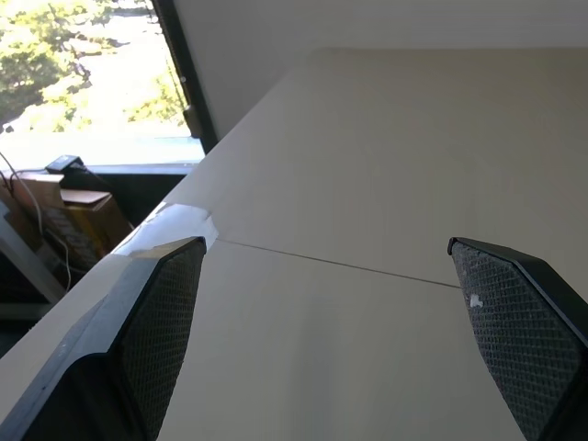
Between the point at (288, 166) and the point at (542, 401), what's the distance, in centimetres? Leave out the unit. 30.3
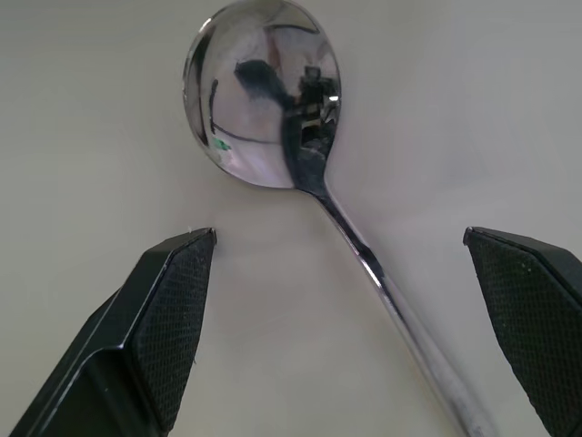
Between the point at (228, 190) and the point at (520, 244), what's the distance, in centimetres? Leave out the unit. 7.9
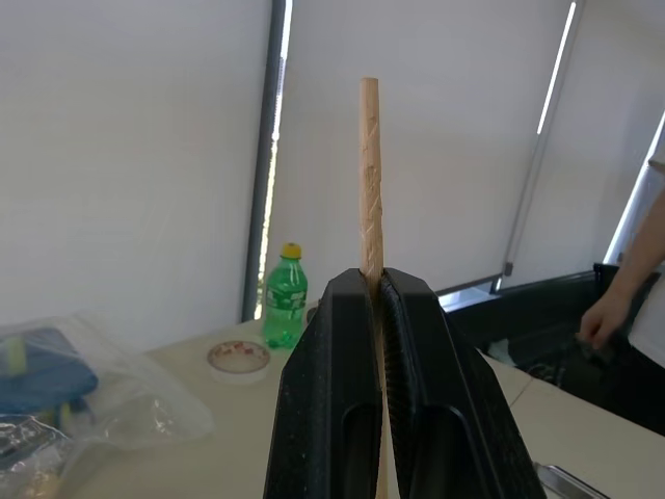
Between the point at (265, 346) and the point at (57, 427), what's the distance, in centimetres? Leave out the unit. 35.1
